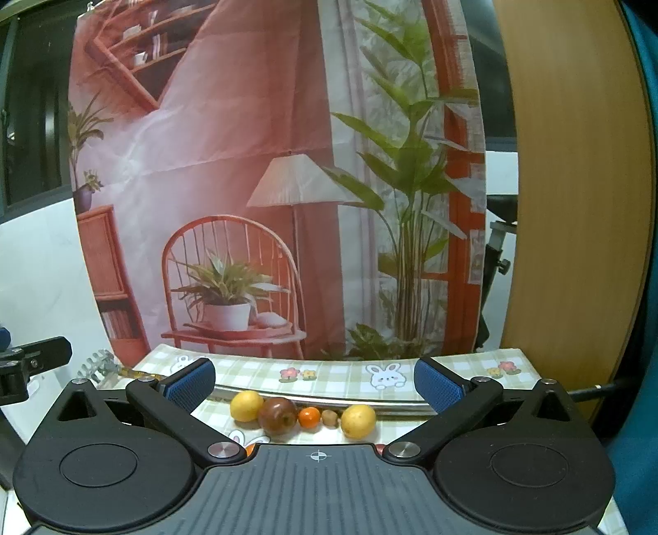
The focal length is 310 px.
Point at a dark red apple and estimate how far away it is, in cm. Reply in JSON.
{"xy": [278, 416], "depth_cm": 45.1}
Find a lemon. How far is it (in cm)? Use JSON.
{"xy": [246, 406], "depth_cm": 47.8}
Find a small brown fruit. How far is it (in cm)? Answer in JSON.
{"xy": [329, 418], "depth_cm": 47.4}
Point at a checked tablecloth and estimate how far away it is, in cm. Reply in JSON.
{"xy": [337, 373], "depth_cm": 62.3}
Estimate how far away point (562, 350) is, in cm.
46.8
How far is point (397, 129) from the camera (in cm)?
64.2
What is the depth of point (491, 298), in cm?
109.9
